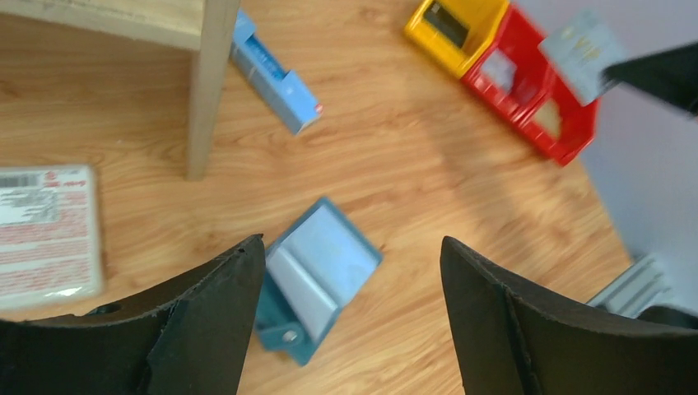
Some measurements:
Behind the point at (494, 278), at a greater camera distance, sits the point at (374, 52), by 17.2 inches.
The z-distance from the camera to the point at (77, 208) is 11.3 inches.
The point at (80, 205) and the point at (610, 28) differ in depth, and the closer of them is the point at (80, 205).
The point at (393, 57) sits 21.7 inches from the camera.
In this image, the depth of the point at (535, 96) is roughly 22.5 inches.
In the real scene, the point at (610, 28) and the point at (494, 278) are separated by 30.6 inches, point to point.
